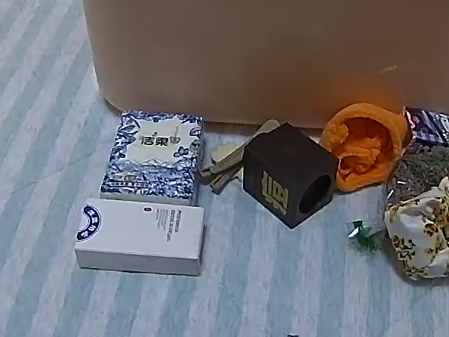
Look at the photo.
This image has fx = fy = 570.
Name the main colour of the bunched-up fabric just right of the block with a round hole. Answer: Orange
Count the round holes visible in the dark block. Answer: One
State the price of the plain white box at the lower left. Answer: Can't tell from the photo
